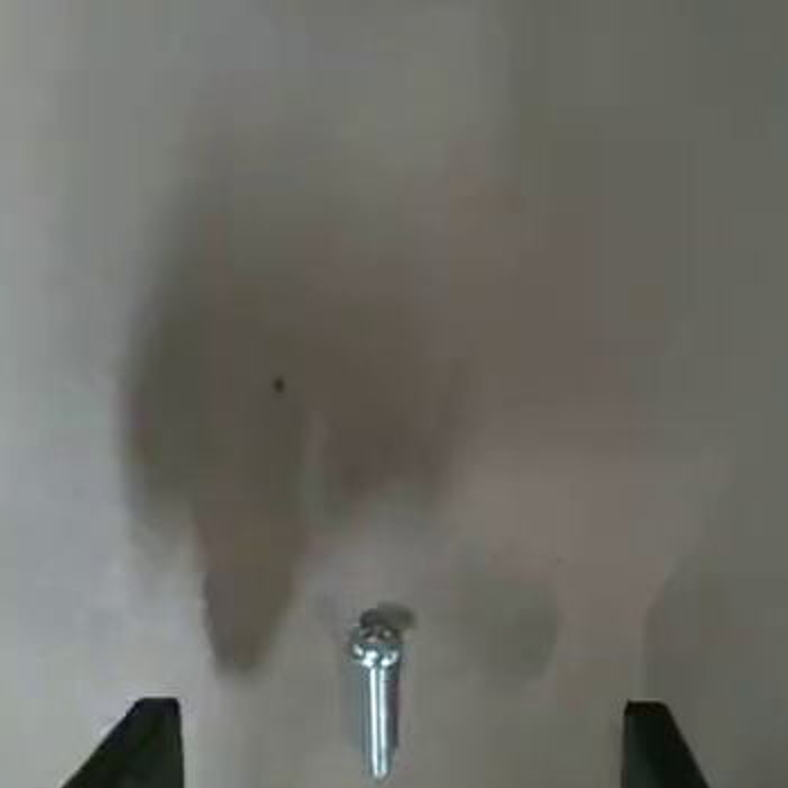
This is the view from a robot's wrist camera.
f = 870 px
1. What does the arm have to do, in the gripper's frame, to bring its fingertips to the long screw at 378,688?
0.2 inches left, 0.2 inches up, 0.1 inches forward
